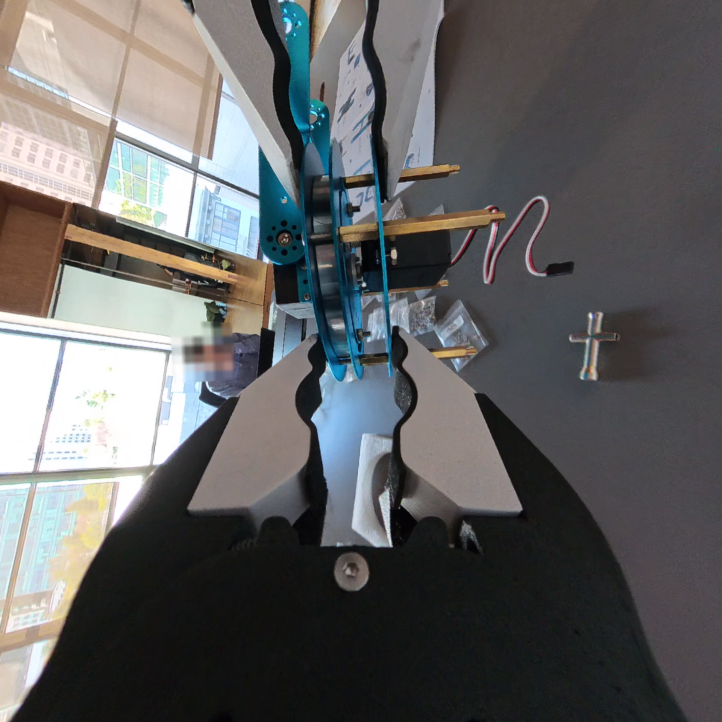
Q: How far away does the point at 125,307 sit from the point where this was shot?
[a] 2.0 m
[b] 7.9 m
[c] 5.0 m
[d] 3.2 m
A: [d]
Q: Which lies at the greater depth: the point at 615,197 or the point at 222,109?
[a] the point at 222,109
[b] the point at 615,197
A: [a]
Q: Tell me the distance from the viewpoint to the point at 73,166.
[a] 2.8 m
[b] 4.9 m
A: [a]
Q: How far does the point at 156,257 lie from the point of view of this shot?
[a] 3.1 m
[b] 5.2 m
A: [a]
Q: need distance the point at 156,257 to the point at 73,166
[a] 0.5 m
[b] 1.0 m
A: [b]
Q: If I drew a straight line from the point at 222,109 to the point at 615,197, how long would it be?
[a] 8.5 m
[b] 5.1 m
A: [b]
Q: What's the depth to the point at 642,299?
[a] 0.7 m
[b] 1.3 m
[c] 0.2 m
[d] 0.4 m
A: [c]
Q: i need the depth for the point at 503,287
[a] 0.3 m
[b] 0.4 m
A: [a]
